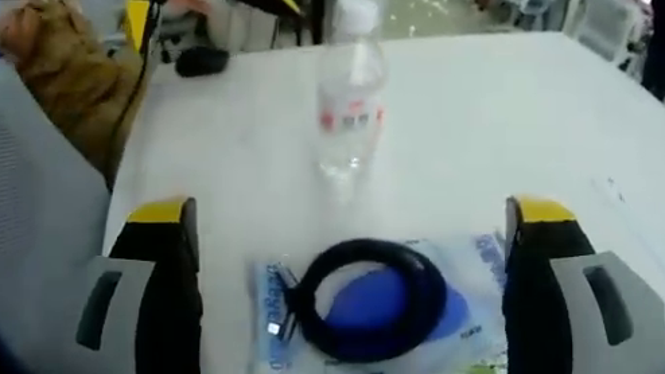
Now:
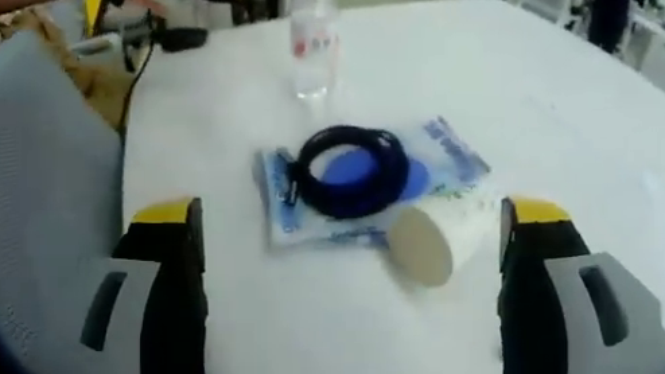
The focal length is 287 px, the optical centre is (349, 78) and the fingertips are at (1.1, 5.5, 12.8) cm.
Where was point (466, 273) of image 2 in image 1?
out of view
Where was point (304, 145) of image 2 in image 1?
[314, 261]
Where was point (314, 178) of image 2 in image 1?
[317, 314]
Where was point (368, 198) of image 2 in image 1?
[385, 341]
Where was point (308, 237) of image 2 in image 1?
out of view
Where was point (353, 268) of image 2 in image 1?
out of view
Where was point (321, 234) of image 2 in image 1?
out of view
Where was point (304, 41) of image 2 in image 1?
[334, 115]
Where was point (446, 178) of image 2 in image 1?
[485, 317]
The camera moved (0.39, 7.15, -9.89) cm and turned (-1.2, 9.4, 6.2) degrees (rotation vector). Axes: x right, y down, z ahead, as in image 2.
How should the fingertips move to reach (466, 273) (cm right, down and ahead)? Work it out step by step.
Match in image 1: out of view, so can't triangulate
Depth by eye ~ 18.2 cm
Right of the camera ~ 9.7 cm
Down from the camera ~ 16.2 cm
Offset = (right, down, depth) - fingertips = (9.7, 16.2, 18.2) - (1.1, 5.5, 12.8) = (8.6, 10.7, 5.4) cm
Would closing now pinch that exact spot? no
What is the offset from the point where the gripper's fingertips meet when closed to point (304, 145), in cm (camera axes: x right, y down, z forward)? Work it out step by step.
Match in image 1: (314, 261)
Lens distortion: too large to triangulate
Depth by eye ~ 28.1 cm
Right of the camera ~ -4.5 cm
Down from the camera ~ 6.9 cm
Offset = (right, down, depth) - fingertips = (-4.5, 6.9, 28.1) - (1.1, 5.5, 12.8) = (-5.6, 1.4, 15.3) cm
Would closing now pinch that exact spot? no
